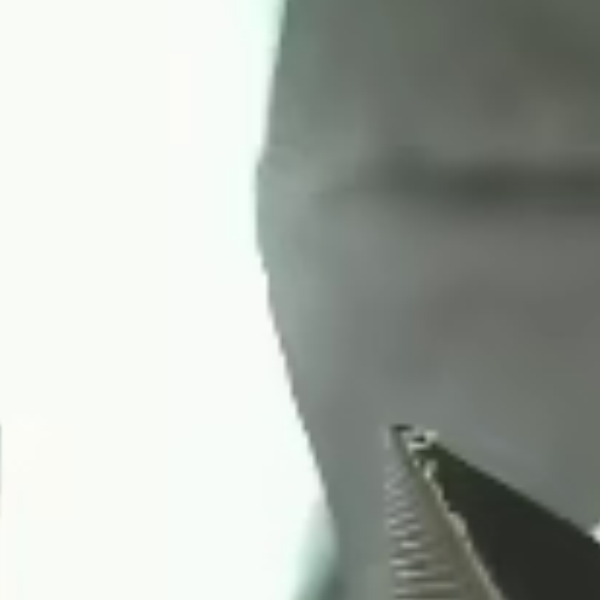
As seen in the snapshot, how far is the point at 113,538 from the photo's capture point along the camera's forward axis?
0.976ft

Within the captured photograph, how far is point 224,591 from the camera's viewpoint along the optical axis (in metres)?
0.337

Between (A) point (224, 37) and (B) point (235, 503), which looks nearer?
(A) point (224, 37)

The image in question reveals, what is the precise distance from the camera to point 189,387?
275 millimetres

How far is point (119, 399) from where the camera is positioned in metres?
0.267

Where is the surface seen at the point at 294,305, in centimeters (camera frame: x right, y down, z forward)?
(-0.1, 0.1, 27.4)

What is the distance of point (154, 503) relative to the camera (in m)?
0.296

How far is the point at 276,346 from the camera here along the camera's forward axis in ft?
0.921

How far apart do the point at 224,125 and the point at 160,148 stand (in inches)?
0.46

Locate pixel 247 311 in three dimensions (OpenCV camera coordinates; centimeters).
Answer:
(-1.0, 0.2, 26.8)

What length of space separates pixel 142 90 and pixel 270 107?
0.085 ft

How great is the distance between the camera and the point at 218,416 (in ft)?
0.941

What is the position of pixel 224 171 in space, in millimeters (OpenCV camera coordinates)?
(-13, -22, 239)

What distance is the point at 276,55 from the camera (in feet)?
0.745

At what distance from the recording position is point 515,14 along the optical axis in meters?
0.250

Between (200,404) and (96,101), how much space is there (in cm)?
8.5

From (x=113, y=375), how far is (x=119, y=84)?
66mm

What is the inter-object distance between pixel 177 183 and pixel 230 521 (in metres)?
0.106

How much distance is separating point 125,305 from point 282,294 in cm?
3.5
